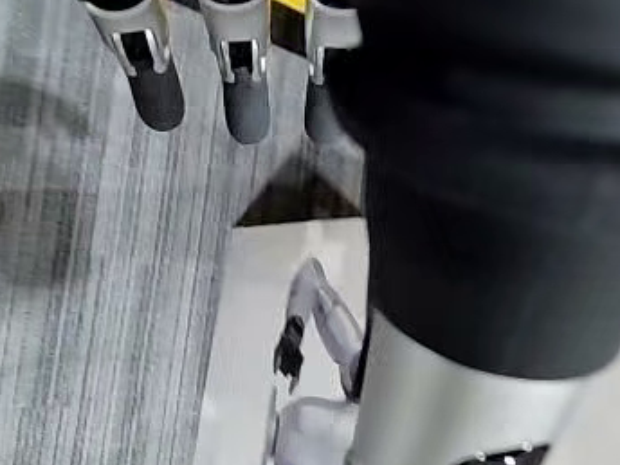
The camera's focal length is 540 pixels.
Operator: Work out how far the surface at 379,231 is from the camera's viewpoint. Give it in centimeters.
Robot: 7.4 centimeters
Operator: How far away does the surface at 298,411 sit from the point where this was shot in centimeters?
Robot: 47.7 centimeters
Operator: Which lies at a shorter distance from the camera: the surface at 521,161 or the surface at 184,235?
Robot: the surface at 521,161
